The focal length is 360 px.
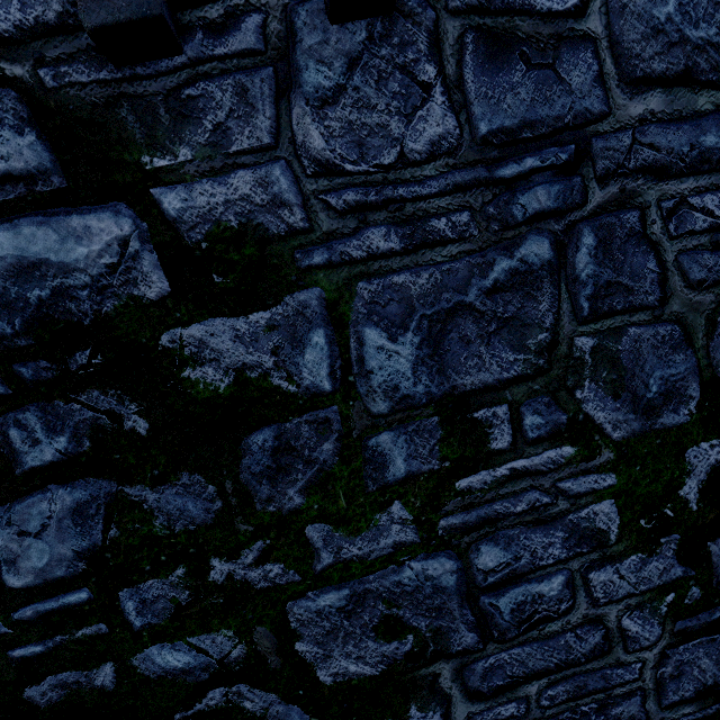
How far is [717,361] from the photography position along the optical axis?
220cm

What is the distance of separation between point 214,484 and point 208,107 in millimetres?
1876

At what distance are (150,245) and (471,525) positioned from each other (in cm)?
234

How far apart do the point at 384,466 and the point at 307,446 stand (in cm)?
45

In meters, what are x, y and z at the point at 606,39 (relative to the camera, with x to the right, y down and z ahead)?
(1.26, -1.63, 1.84)

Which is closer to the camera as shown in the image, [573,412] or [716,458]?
[573,412]

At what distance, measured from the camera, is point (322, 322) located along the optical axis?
1890 mm

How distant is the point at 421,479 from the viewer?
2.09 meters

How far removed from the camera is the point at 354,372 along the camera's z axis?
1.95m

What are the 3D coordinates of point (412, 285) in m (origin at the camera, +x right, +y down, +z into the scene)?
(0.28, -0.40, 1.91)

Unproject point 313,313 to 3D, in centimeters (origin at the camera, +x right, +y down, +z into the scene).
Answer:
(-24, -24, 188)

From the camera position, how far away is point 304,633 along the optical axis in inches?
84.8

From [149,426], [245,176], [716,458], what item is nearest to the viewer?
[245,176]

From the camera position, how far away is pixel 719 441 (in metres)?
2.29

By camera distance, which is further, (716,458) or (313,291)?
(716,458)

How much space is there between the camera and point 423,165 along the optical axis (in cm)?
183

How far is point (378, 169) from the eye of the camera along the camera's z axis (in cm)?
181

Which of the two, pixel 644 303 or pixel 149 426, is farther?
pixel 644 303

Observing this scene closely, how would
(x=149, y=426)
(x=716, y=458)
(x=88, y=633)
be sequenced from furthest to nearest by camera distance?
1. (x=716, y=458)
2. (x=88, y=633)
3. (x=149, y=426)

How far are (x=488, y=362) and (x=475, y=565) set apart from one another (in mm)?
1264

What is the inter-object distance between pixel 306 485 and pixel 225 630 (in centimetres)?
100

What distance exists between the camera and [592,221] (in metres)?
1.97

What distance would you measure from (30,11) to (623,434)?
144 inches
